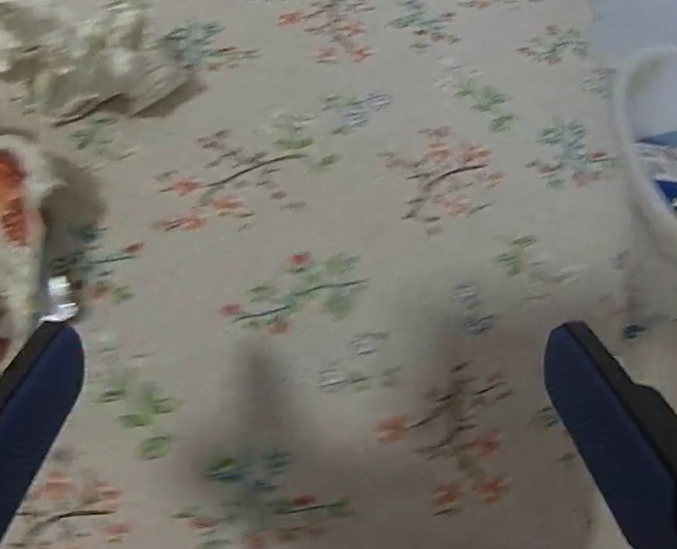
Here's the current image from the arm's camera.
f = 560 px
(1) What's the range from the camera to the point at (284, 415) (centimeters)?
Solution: 20 centimetres.
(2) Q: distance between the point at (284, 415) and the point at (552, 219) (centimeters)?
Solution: 15 centimetres.
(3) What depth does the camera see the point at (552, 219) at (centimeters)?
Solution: 24 centimetres.
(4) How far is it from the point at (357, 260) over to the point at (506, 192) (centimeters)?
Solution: 8 centimetres.
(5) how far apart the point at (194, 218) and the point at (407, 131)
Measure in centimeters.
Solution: 11 centimetres.
